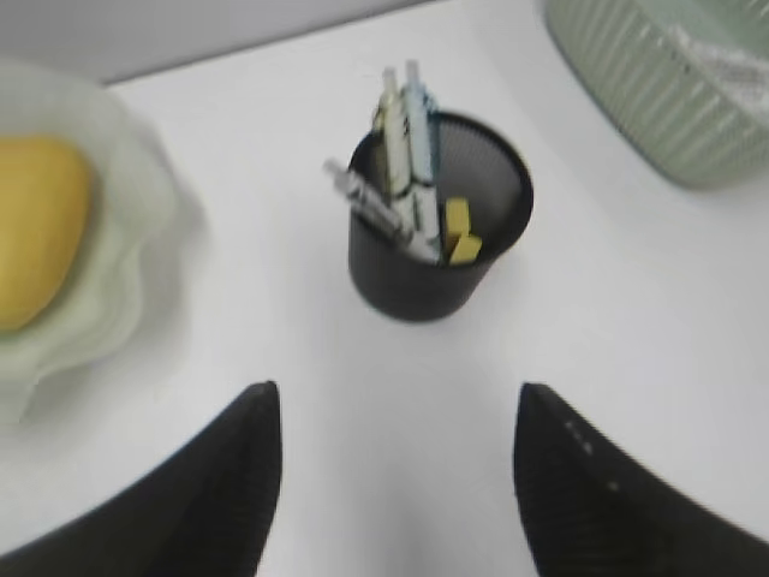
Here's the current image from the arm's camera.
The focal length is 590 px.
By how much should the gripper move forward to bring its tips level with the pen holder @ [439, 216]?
Approx. 215 millimetres.

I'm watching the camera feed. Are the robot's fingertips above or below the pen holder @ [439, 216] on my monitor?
Below.

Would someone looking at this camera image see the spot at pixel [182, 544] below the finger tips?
Yes.

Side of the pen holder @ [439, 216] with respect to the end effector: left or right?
Right.

